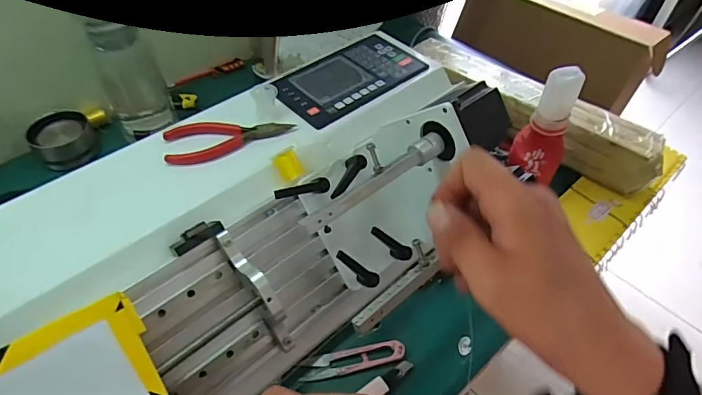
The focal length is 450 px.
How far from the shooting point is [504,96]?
24.56 inches

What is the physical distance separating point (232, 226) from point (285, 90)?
6.97 inches

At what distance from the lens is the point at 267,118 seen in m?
0.470

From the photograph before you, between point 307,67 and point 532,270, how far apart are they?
37.7cm

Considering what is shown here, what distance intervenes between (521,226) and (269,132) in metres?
0.271

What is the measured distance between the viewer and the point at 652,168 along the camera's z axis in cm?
53.8

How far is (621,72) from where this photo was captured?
0.780 m

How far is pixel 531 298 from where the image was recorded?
0.246 metres

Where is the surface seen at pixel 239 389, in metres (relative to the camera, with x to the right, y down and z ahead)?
(-0.095, 0.164, 0.387)

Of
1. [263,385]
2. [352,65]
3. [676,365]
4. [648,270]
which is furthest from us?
[648,270]

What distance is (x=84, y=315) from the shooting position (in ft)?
0.990

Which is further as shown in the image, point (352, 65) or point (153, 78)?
point (153, 78)

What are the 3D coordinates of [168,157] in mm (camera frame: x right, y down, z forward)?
(-169, -37, 422)

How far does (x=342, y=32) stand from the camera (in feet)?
2.611

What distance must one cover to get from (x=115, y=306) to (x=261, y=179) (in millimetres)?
167

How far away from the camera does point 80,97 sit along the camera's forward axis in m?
0.649

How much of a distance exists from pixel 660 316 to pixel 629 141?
3.168 ft

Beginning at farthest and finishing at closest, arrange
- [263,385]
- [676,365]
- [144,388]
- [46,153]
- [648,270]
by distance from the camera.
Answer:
[648,270] → [46,153] → [263,385] → [144,388] → [676,365]

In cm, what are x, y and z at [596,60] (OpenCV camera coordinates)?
(43.3, -24.2, 80.3)

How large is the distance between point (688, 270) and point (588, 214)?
52.20 inches

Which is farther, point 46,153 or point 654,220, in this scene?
point 654,220

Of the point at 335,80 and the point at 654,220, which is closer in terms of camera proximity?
the point at 335,80

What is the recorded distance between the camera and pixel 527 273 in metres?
0.248
